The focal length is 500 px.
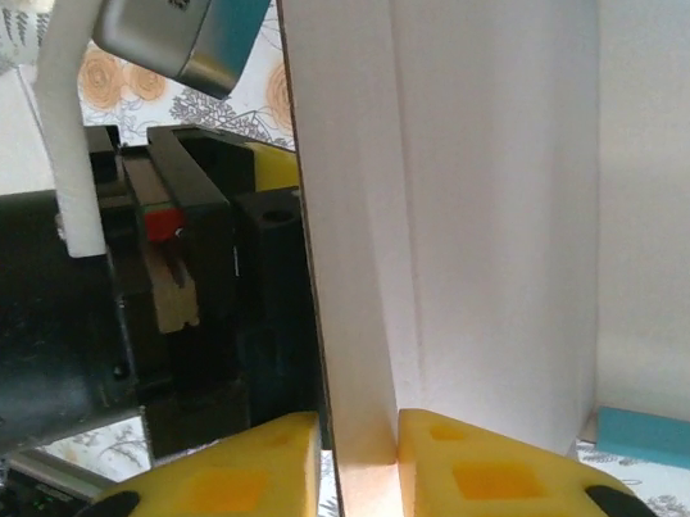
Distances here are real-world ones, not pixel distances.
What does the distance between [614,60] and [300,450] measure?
0.20m

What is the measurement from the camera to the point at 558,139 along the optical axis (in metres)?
0.18

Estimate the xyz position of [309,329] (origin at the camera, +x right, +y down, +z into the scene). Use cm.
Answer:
(-0.7, 1.5, 10.5)

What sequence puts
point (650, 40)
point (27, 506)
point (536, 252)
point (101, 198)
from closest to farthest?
point (101, 198), point (536, 252), point (650, 40), point (27, 506)

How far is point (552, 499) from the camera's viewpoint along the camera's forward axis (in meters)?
0.06

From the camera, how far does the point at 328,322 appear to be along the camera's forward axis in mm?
84

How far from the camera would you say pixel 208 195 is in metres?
0.10

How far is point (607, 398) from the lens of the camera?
236mm

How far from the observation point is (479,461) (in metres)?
0.07

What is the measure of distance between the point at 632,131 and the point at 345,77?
170mm

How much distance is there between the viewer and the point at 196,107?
0.960 feet

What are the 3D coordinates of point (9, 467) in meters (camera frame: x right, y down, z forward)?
(-0.318, 0.198, 0.481)

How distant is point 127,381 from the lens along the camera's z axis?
10.4cm

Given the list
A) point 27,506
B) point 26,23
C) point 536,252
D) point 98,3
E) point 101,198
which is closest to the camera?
point 98,3

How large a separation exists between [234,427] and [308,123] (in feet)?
0.18

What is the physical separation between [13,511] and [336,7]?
1.825ft

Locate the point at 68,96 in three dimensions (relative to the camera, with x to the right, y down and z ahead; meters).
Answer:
(-0.045, -0.026, 0.080)

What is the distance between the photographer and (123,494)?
65 millimetres

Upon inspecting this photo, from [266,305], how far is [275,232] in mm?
15

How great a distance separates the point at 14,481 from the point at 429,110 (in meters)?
0.55

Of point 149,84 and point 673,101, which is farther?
point 149,84

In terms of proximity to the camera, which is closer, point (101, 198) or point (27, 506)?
point (101, 198)

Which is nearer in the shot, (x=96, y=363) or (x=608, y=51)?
(x=96, y=363)
